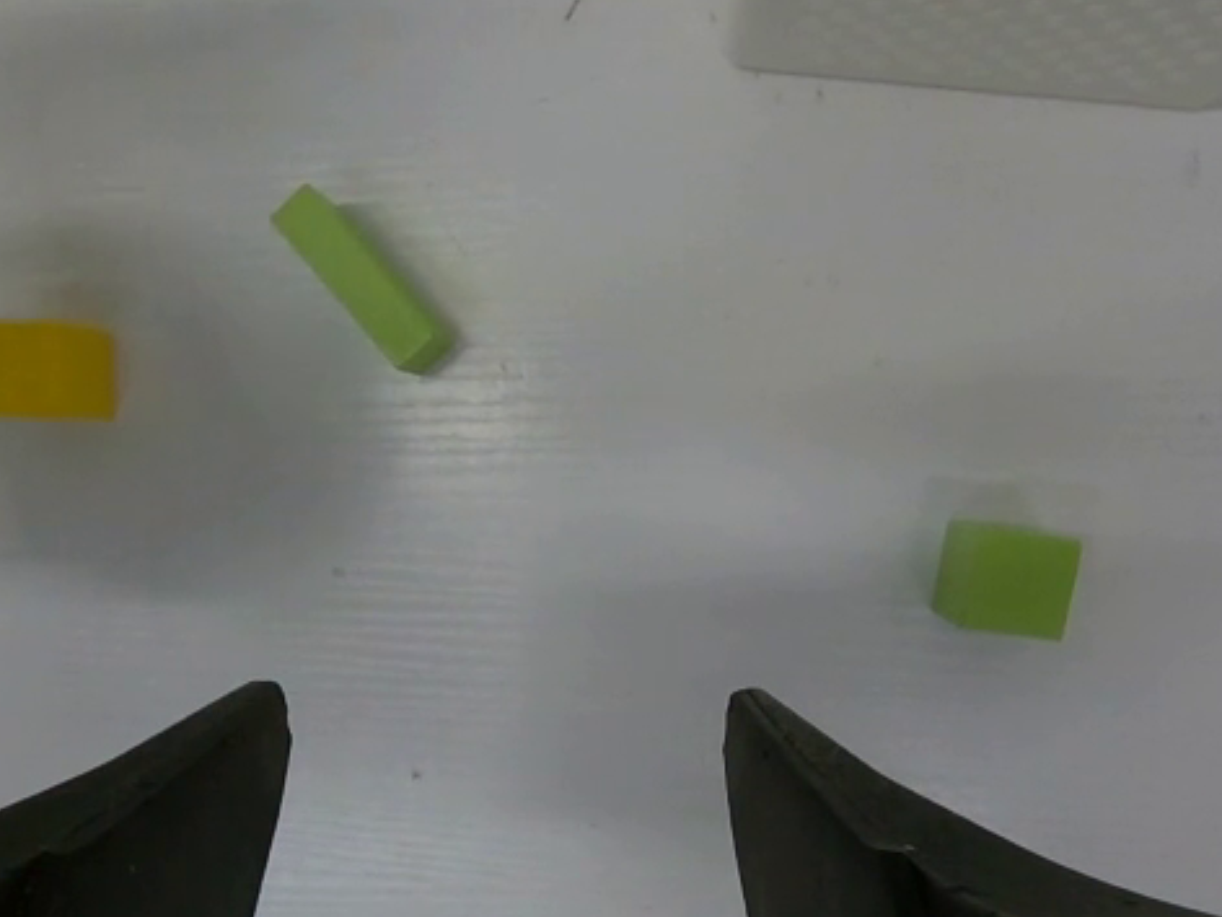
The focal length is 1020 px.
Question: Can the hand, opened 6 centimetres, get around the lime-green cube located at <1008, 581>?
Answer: Yes

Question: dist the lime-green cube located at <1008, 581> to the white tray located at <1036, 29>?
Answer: 12.2 centimetres

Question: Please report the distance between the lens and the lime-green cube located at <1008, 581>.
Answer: 24.5 centimetres

